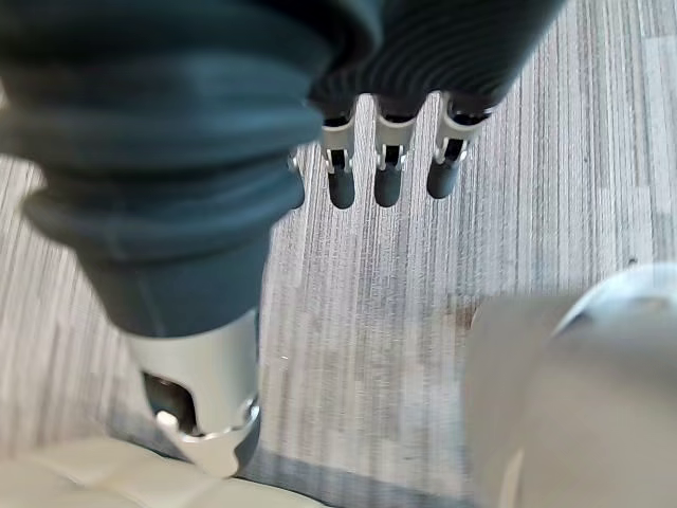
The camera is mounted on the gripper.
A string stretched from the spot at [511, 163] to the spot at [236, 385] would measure 66 centimetres.
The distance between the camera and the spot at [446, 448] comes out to 54 centimetres.
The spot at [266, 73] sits 4 centimetres from the camera.
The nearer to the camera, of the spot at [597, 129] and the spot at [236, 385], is the spot at [236, 385].
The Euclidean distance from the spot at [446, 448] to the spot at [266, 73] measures 63 centimetres.
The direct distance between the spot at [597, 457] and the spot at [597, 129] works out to 58 centimetres.
